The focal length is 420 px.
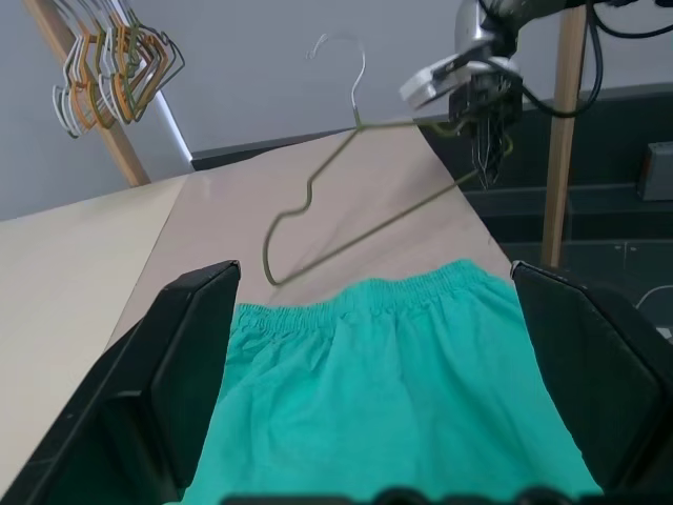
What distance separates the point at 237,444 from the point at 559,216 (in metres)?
0.76

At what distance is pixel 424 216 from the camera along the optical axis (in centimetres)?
43.5

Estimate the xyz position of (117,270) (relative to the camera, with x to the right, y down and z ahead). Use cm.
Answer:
(-25.9, 2.2, 49.2)

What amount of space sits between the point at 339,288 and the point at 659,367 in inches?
12.52

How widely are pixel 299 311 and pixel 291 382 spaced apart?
0.219 feet

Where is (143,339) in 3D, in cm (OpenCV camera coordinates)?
(-3.1, 1.4, 6.8)

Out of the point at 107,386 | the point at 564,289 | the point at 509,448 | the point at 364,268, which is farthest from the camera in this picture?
the point at 364,268

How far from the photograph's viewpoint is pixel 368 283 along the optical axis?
32.2cm

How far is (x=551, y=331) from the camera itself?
0.09 m

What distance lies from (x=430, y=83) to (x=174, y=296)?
0.36 meters

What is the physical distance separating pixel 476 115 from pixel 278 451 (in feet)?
1.06

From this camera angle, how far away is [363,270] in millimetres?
387

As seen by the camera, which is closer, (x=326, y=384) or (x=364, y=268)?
(x=326, y=384)

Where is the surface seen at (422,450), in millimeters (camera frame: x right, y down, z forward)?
(49, 111, 229)

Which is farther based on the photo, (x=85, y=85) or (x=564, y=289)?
(x=85, y=85)

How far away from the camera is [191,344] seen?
0.238 feet

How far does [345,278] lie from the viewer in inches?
15.09

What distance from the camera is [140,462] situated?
6.3 cm

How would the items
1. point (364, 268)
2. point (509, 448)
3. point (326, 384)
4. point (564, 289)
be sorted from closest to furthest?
point (564, 289) → point (509, 448) → point (326, 384) → point (364, 268)

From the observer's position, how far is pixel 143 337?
68 mm

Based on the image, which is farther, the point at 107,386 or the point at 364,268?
the point at 364,268

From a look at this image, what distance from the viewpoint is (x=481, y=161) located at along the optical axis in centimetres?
40.0

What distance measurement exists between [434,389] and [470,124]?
10.07 inches
